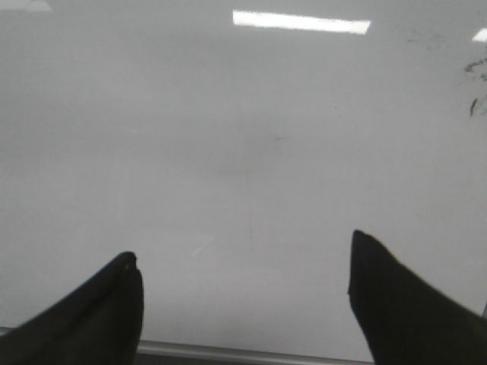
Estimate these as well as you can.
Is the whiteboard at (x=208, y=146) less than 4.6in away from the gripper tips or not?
No.
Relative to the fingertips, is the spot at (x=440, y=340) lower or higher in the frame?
Lower.
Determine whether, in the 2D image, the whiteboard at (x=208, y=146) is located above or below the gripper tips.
Above.
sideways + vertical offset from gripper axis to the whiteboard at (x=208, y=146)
Left 1.3in, then down 0.9in.
